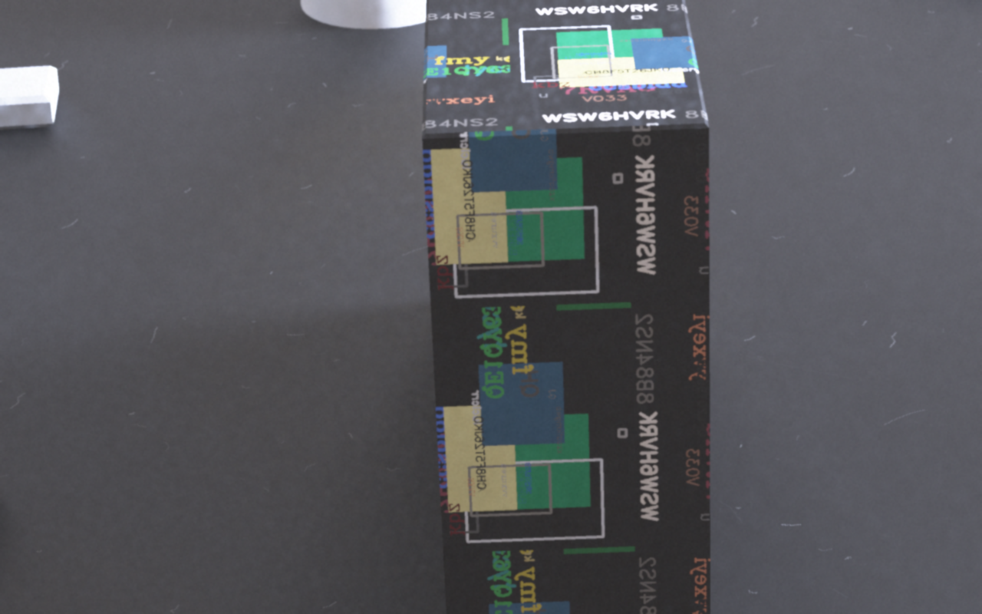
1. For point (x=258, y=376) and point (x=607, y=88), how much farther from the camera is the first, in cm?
21.4
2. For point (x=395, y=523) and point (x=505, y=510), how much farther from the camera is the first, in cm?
11.5
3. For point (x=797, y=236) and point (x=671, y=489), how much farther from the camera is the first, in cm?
26.3
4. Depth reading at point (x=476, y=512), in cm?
66.1
